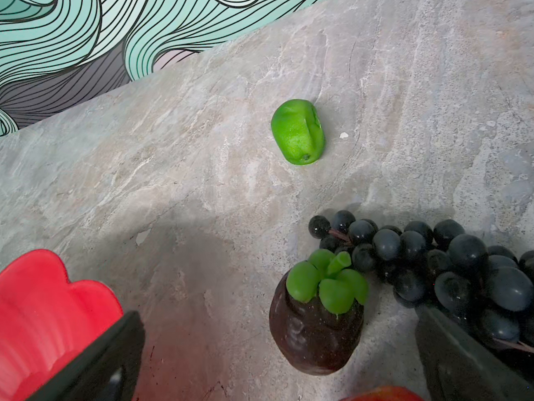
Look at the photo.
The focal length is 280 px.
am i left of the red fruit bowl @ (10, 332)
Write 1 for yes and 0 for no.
0
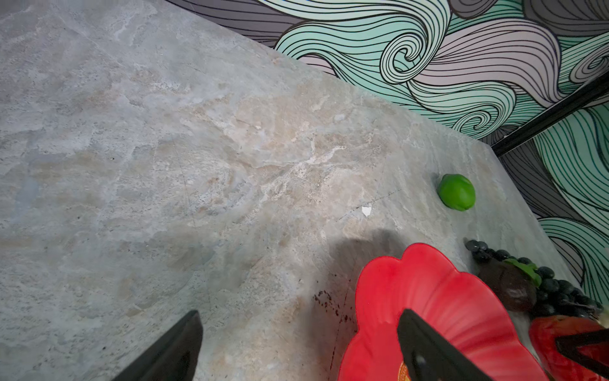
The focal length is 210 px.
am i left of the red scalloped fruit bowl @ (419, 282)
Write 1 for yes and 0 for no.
1
